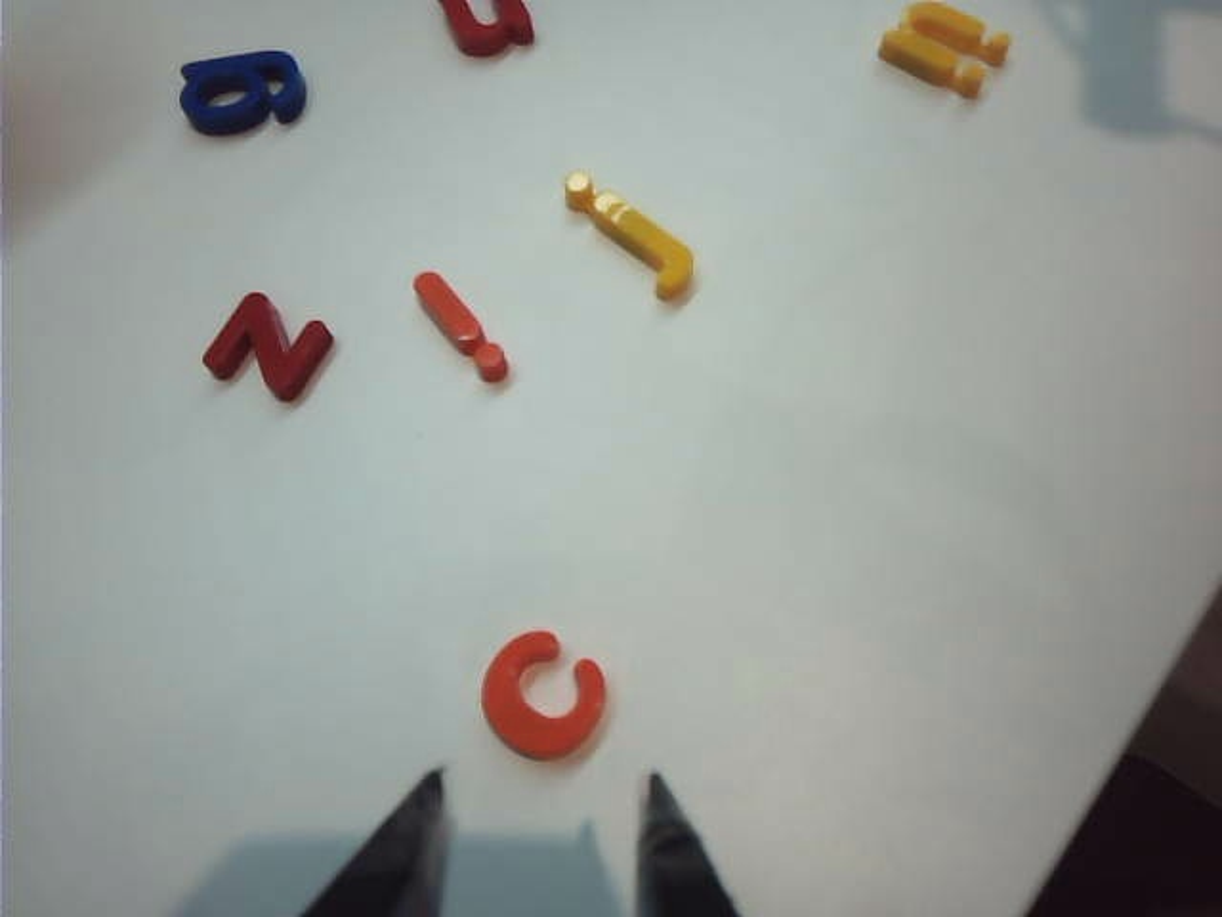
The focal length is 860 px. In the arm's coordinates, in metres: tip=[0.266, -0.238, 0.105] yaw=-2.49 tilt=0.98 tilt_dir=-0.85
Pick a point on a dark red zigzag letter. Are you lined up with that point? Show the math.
Dark red zigzag letter: at (252, 329)
Spot straight below the gripper: (615, 846)
Error right in the picture: about -0.085 m
Error up in the picture: about 0.108 m
Picture right, in the arm's axes = (cos(yaw), sin(yaw)) = (cos(-2.49), sin(-2.49)) = (-0.795, -0.606)
Picture up, in the arm's axes = (-sin(yaw), cos(yaw)) = (0.606, -0.795)
Move = error right * picture right + error up * picture up = -0.085 * (-0.795, -0.606) + 0.108 * (0.606, -0.795) = (0.133, -0.034) m
Goal = tip + move = (0.266, -0.238) + (0.133, -0.034) = (0.399, -0.272) m
Distance to move = sqrt(0.133^2 + (-0.034)^2) = 0.137 m
Lined up (within 0.02 m)? 0.137 >= 0.02, so no
